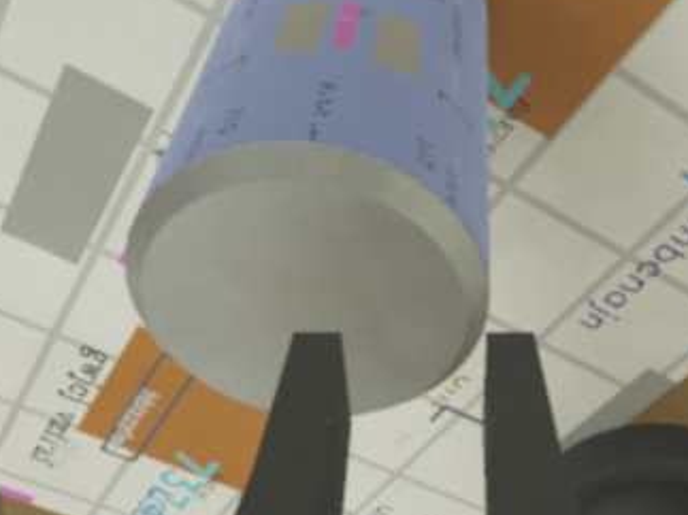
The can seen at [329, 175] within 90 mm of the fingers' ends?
Yes
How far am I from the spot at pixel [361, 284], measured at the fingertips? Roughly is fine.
41 mm
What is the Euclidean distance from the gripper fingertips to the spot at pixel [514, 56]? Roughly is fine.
163 mm
